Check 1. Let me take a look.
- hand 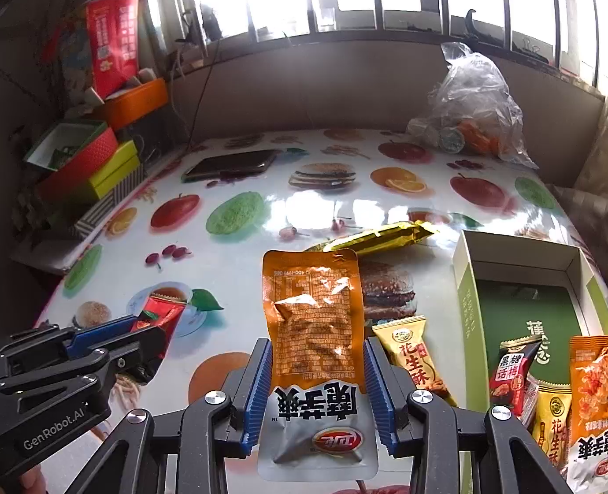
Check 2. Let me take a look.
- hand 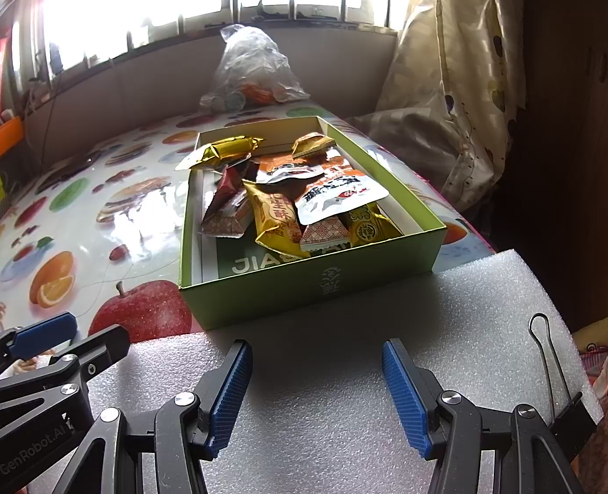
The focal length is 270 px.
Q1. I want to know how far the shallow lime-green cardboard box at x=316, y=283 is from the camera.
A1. approximately 13.6 cm

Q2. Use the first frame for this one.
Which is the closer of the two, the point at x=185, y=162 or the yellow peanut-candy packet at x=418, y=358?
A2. the yellow peanut-candy packet at x=418, y=358

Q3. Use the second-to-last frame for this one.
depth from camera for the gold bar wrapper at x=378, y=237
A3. approximately 23.6 cm

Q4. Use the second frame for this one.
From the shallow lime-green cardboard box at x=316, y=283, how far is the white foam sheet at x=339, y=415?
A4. approximately 6.5 cm

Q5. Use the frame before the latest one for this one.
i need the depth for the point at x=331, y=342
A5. approximately 12.0 cm

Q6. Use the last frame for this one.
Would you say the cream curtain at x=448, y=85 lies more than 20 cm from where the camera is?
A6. yes

